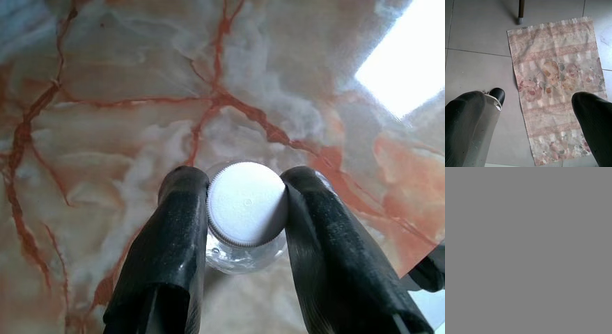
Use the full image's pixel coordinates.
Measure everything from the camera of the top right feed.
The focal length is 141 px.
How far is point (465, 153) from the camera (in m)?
0.075
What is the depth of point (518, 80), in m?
0.630
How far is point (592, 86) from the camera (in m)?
0.644
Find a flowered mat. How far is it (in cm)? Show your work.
Location: (559, 83)
Edge pixels: (548, 23), (575, 157)
Apparent span = √((575 − 548)² + (157 − 23)²) = 137 px
Physical span ≈ 63.1 cm
Distance from the camera = focal length × physical span / apparent span = 141 × 63.1 / 137 = 64.9 cm
